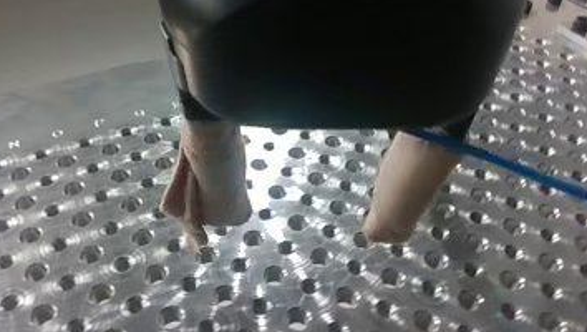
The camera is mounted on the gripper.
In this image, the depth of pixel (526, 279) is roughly 19 cm.
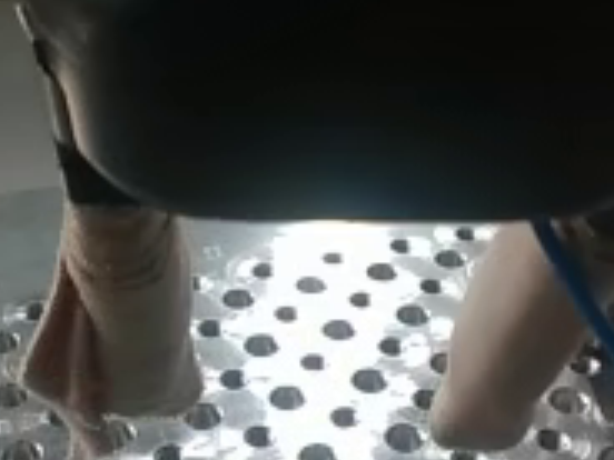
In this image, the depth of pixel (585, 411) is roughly 23 cm.
